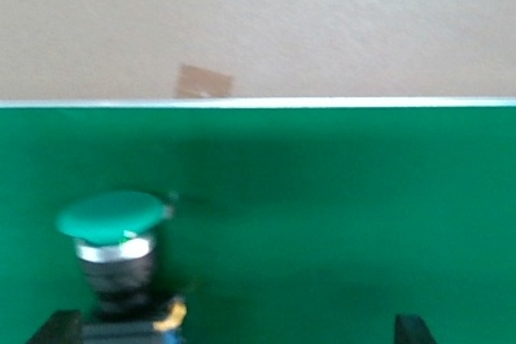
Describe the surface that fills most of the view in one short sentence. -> It is a plain green surface with a pale, straight edge, next to a beige area.
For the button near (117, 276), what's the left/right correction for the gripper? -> 4.9 centimetres to the left
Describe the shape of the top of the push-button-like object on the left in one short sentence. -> Its top is round and slightly domed, like a mushroom cap.
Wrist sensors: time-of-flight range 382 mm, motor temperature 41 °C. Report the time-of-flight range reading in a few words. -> 382 mm
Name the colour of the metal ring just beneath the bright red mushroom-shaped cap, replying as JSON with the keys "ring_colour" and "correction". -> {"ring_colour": "silver", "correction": "The mushroom-shaped cap is green, not red."}
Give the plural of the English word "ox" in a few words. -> Oxen
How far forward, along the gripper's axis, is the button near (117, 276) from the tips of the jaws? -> Roughly 3.7 centimetres
